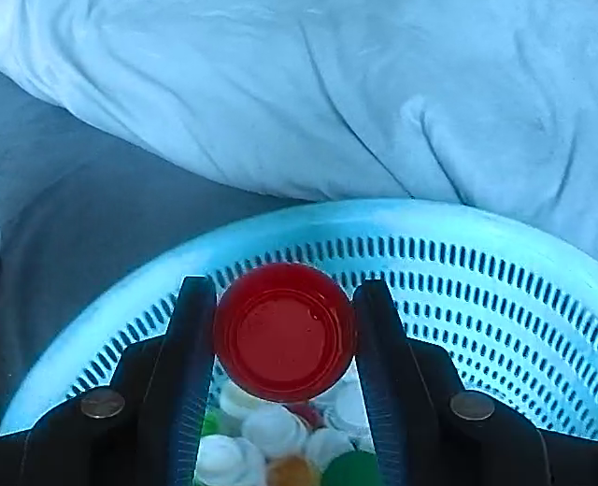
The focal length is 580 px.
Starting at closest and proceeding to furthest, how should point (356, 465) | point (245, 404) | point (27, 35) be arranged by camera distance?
point (356, 465) < point (245, 404) < point (27, 35)

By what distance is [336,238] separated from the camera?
0.38 m

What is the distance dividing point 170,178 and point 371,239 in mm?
326

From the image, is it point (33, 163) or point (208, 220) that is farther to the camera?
point (33, 163)

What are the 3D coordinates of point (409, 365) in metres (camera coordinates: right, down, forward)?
(0.018, 0.021, 0.093)

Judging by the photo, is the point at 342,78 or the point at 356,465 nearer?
the point at 356,465

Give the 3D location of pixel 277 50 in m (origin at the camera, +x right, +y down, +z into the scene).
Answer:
(-0.026, -0.234, 0.676)

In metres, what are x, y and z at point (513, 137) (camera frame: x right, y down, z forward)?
(0.172, -0.079, 0.431)

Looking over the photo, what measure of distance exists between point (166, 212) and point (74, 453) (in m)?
0.53

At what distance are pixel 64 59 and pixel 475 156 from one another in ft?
2.15

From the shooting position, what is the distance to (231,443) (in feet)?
1.07

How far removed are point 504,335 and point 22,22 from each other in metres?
0.94

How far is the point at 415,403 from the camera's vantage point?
8.4cm

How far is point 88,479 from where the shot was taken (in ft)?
0.22

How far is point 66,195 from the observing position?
0.63 metres

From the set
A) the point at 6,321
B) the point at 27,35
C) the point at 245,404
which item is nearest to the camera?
the point at 245,404

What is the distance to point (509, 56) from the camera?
0.52 m

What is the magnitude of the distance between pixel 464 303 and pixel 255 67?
429 millimetres

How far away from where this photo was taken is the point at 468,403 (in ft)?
0.27

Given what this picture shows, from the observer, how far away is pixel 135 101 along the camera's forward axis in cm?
69.8

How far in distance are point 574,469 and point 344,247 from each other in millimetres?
309

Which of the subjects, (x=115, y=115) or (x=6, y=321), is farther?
(x=115, y=115)

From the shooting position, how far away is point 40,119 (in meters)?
0.80
